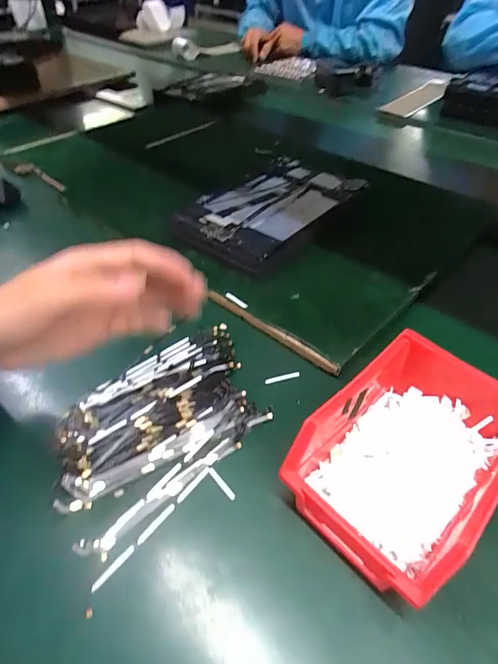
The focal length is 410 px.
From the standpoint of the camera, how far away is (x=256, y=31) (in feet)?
3.616

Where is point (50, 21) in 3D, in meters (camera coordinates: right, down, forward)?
(-0.723, -1.129, 1.486)

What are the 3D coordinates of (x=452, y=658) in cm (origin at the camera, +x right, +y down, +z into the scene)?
(11.4, 18.3, 22.9)

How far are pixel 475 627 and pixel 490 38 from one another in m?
1.046

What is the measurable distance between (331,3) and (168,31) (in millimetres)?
523

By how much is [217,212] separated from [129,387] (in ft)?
0.832

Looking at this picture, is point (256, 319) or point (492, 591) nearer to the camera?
point (492, 591)

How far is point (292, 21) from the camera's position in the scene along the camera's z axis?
119.0 cm

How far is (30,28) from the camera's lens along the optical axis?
146.5 centimetres

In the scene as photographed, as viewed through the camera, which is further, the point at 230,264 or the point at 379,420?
the point at 230,264

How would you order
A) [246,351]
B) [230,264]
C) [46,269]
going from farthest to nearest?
[230,264], [246,351], [46,269]

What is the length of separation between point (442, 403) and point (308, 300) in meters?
0.169

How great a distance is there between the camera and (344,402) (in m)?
0.267

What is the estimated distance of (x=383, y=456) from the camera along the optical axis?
0.281 m

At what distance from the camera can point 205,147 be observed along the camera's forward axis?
2.455ft

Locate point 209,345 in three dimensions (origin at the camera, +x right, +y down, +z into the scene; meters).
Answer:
(-0.038, 0.013, 0.395)

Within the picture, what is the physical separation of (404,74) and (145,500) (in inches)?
43.97

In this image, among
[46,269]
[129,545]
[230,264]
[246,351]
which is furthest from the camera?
[230,264]

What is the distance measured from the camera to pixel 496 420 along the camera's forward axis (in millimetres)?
280

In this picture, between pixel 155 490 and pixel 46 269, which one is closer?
pixel 46 269

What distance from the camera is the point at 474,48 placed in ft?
2.908

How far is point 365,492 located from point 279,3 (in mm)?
1413

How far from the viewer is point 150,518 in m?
0.283
